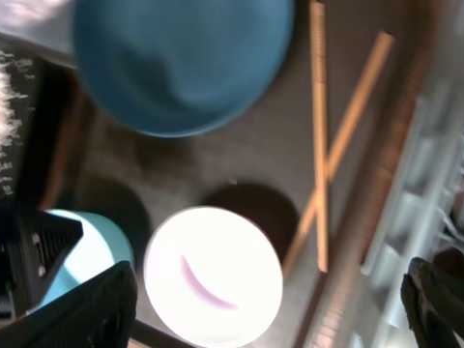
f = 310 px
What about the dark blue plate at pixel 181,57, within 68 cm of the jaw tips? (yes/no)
yes

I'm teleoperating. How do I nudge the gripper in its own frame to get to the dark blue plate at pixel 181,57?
left 8.5 cm, up 4.6 cm and forward 25.9 cm

